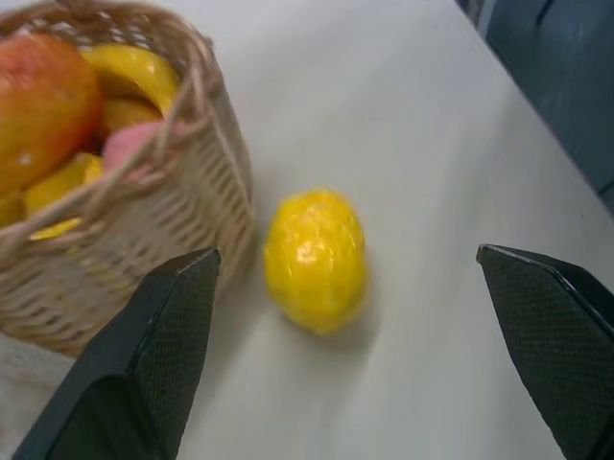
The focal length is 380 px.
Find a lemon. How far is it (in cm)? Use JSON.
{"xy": [316, 260], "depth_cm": 17.2}
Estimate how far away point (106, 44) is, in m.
0.227
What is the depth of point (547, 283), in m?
0.075
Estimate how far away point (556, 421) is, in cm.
7.1
